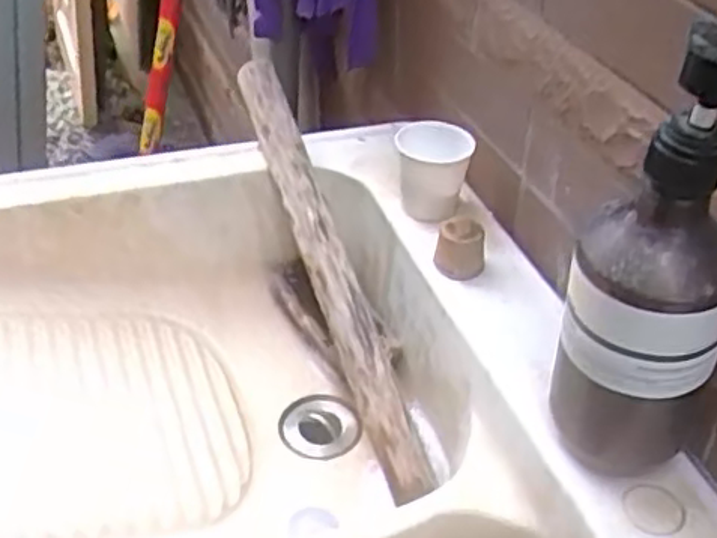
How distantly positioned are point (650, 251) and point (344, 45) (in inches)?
20.70

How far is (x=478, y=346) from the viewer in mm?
597

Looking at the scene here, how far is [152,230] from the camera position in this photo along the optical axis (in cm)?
73.6

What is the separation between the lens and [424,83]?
2.554ft

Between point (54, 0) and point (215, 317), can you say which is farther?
point (54, 0)

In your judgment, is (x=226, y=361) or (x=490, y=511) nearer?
(x=490, y=511)

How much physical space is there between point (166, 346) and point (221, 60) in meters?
1.04

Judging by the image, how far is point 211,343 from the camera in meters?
0.74

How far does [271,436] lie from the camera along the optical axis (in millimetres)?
683

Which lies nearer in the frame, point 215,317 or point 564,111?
point 564,111

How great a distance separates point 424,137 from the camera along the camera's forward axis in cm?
68.6

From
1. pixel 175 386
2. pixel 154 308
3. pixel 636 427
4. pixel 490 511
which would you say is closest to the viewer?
pixel 636 427

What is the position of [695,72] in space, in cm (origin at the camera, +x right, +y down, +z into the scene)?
(14.0, -8.1, 35.9)

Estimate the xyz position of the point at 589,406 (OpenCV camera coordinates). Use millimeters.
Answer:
(126, 75, 472)

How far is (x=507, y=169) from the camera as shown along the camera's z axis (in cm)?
67.7

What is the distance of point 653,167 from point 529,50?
0.22 metres

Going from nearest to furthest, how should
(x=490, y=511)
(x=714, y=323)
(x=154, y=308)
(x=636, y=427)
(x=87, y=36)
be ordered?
(x=714, y=323) < (x=636, y=427) < (x=490, y=511) < (x=154, y=308) < (x=87, y=36)

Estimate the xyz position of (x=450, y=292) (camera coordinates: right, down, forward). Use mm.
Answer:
(67, 17, 637)

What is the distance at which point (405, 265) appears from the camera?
2.193 ft

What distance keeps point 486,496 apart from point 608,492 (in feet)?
0.29

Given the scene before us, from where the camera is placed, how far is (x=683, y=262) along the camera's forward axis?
0.40 meters

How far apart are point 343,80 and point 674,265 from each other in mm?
561

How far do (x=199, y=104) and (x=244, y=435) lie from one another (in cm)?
157.3
